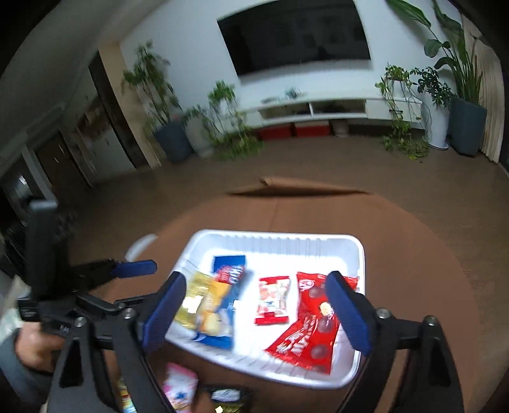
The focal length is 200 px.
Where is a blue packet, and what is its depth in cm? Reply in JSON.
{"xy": [216, 311], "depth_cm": 21.3}
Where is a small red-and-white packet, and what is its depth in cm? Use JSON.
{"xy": [271, 311], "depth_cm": 21.2}
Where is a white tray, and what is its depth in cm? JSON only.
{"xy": [271, 253], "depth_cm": 27.9}
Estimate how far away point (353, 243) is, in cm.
22.3
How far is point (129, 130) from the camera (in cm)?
211.3
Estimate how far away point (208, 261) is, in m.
0.30
